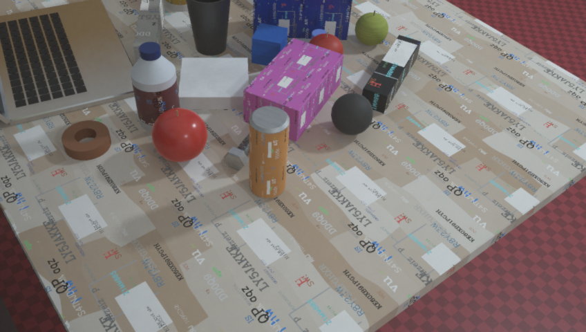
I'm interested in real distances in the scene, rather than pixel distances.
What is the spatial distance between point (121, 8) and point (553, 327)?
4.545 ft

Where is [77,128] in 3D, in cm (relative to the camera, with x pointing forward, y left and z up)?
(87.8, 33.0, 5.8)

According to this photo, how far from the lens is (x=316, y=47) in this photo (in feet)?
3.227

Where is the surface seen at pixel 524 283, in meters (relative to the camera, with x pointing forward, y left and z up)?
(1.691, -0.683, -0.345)

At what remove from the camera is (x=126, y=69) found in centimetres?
99.8

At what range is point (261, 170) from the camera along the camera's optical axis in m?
0.779

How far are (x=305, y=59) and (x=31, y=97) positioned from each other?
0.452 metres

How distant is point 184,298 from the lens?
70.4 centimetres

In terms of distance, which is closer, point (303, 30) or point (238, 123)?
point (238, 123)

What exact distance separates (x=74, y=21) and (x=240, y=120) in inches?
16.40

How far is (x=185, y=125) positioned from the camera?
81.8 cm

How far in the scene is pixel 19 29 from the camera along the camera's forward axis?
1066 millimetres

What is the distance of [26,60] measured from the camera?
39.36 inches

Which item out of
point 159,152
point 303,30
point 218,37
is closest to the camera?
point 159,152

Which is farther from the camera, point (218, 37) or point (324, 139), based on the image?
point (218, 37)

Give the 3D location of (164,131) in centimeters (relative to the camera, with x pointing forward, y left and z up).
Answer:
(81.5, 18.3, 4.9)

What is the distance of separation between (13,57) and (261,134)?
0.545m

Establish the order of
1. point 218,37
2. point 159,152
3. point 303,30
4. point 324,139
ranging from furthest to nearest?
point 303,30
point 218,37
point 324,139
point 159,152

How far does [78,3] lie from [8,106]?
1.052 ft

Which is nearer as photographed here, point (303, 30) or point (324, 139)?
point (324, 139)

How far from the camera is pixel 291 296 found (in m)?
0.714

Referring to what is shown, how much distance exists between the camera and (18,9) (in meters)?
1.135

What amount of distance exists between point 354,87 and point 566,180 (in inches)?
14.76
